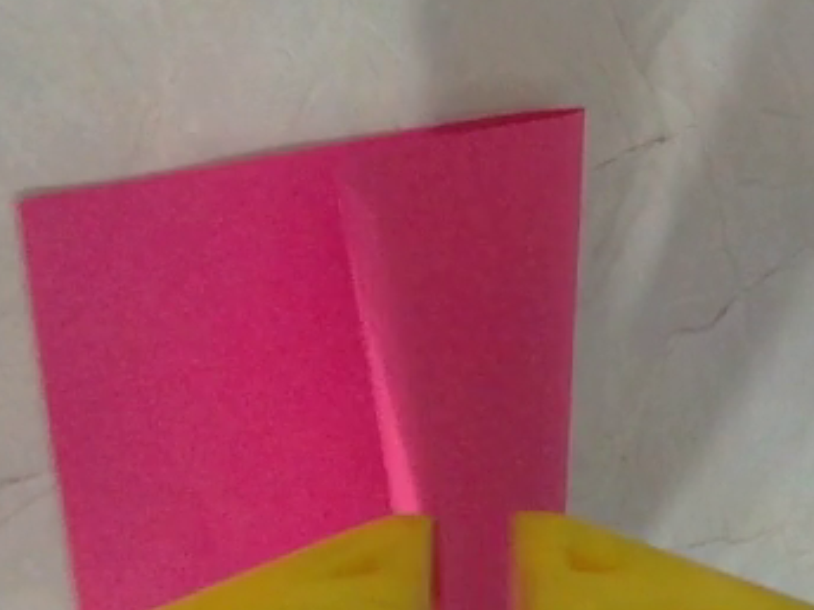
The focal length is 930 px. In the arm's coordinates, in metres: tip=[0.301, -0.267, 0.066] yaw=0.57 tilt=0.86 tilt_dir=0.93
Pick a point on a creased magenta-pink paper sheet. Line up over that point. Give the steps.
Creased magenta-pink paper sheet: at (306, 344)
Going straight down, the gripper lands at: (220, 436)
Offset right in the image ≈ 0.015 m
Offset up in the image ≈ 0.010 m
Image right, in the arm's axes = (cos(yaw), sin(yaw)) = (cos(0.57), sin(0.57)) = (0.842, 0.540)
Image up, in the arm's axes = (-sin(yaw), cos(yaw)) = (-0.540, 0.842)
Move = offset right × image right + offset up × image up = 0.015 × (0.842, 0.540) + 0.010 × (-0.540, 0.842) = (0.007, 0.017) m
New position = tip + move = (0.301, -0.267) + (0.007, 0.017) = (0.308, -0.250) m
Distance to move = √(0.007² + 0.017²) = 0.018 m
Lined up before moving (within 0.02 m)? 0.018 < 0.02, so yes
